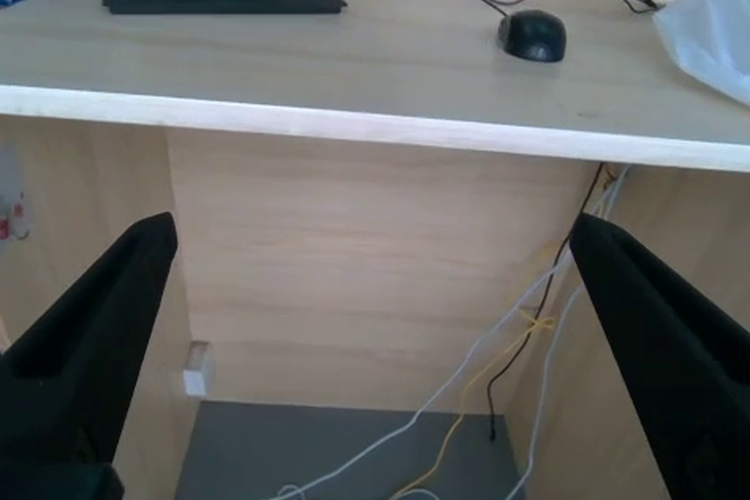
In camera coordinates, the black computer mouse seen at <532, 29> has a depth of 0.444 metres.
The black computer mouse seen at <532, 29> is approximately 0.056 metres in width.
